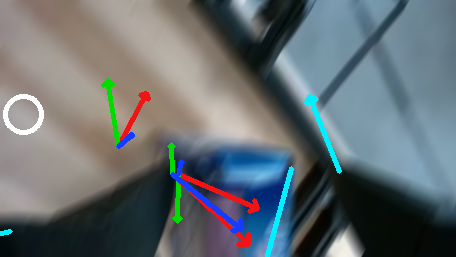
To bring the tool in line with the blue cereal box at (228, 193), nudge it left.
